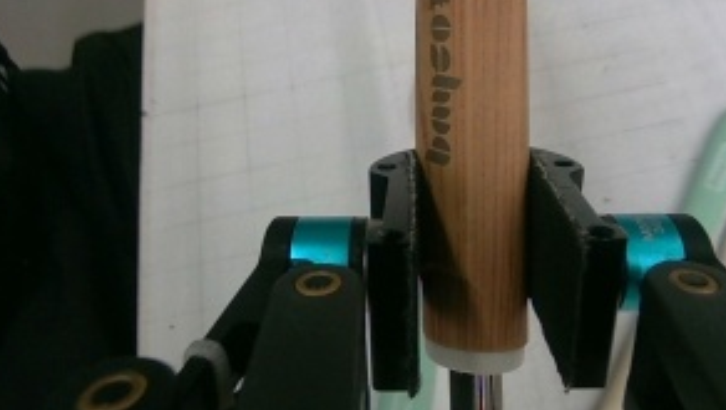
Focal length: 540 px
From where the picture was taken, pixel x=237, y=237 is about 9.4 inches away.
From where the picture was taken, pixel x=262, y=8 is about 11.1 inches away.
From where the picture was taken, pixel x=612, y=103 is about 9.0 inches away.
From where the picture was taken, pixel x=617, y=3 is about 9.7 inches away.
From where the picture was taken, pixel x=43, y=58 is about 46.1 inches away.
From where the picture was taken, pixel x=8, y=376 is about 13.7 inches away.
